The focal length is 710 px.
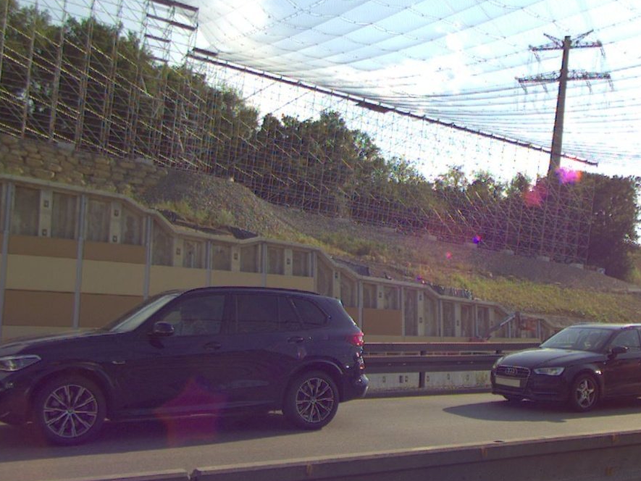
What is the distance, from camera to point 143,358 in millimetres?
8022

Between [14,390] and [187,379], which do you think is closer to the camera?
[14,390]

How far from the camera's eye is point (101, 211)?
181ft

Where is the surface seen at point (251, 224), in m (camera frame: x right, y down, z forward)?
(-6.93, -1.43, 73.26)

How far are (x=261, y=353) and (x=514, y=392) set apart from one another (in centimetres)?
583

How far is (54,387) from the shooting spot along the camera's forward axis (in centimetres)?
773

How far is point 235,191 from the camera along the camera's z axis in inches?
3025

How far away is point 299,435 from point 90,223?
49.6 m

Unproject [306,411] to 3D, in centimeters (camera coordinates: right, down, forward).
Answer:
(-18, 213, 909)

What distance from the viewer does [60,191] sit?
54.1 metres

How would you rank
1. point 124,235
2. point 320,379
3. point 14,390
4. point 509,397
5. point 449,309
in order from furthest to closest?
point 449,309 → point 124,235 → point 509,397 → point 320,379 → point 14,390

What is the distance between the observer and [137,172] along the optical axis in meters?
73.3

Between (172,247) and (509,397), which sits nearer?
(509,397)

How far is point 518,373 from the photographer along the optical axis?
37.6 ft

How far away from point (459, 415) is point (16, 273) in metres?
46.8

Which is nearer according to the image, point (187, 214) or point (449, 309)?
point (187, 214)

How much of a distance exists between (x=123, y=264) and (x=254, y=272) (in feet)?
35.6

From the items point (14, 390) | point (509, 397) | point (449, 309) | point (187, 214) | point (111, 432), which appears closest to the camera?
point (14, 390)

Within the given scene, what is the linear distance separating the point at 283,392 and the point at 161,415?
5.90 feet

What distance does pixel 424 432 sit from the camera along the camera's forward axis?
329 inches

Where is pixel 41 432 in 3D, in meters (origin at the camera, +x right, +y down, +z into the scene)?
(-2.99, 1.99, 7.64)

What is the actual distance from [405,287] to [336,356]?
6087 cm

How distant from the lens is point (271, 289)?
199 ft
